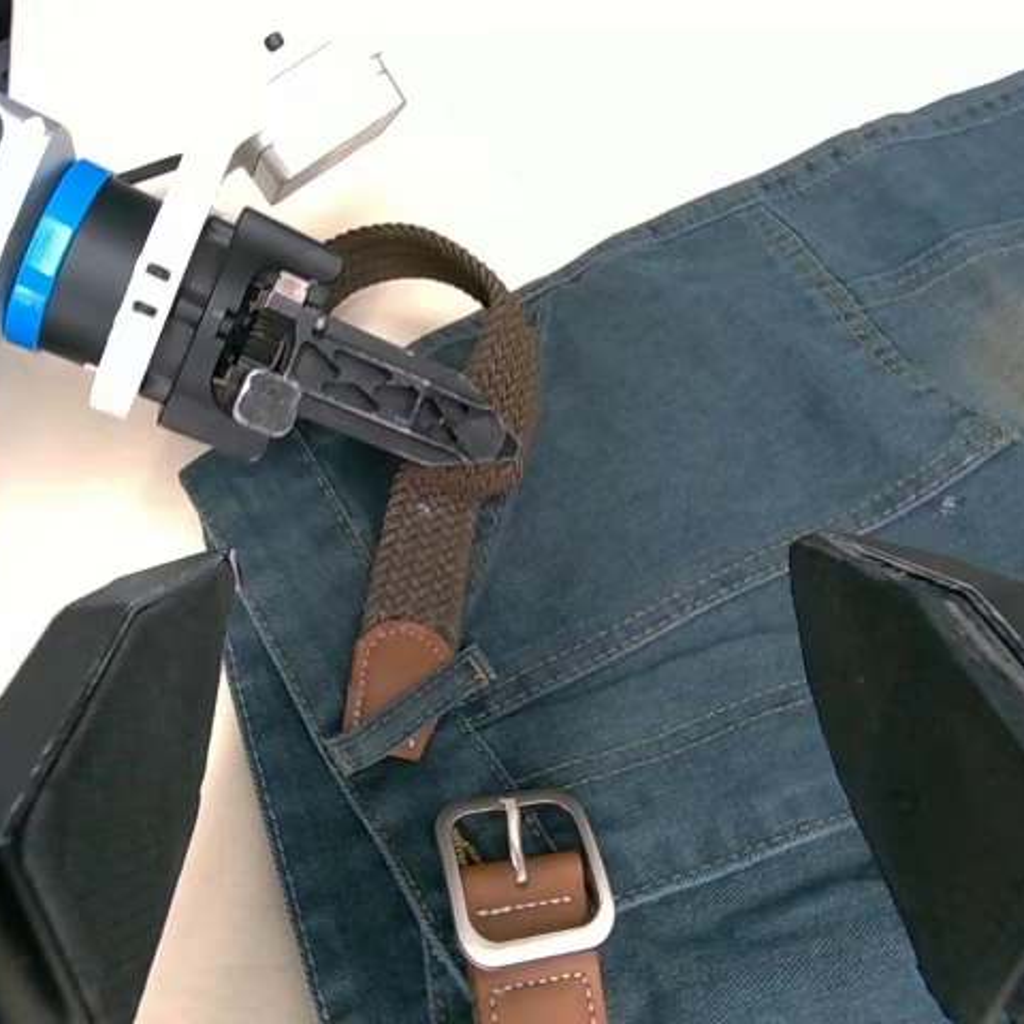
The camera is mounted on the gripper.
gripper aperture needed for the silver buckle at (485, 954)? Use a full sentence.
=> Side to side, the width of the silver buckle at (485, 954) is about 1.5 inches.
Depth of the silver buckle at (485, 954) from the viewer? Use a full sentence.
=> As far as I can tell, the silver buckle at (485, 954) is 7.7 inches from the camera.
